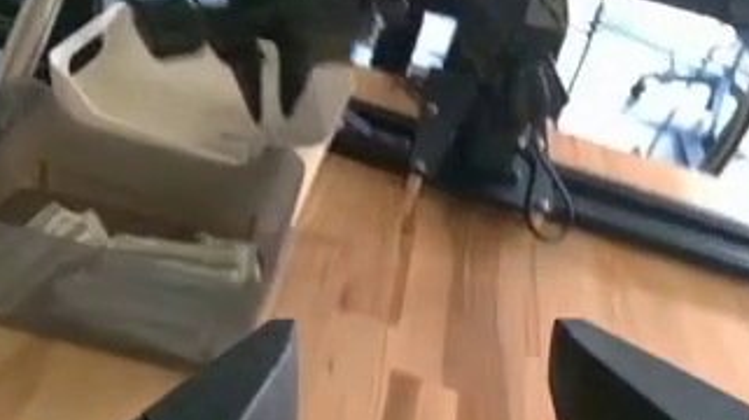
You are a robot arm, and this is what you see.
gripper lateral delta to the grey bin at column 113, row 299: Left: 14 centimeters
the grey bin ahead of fingertips along the approach axis: 26 centimeters
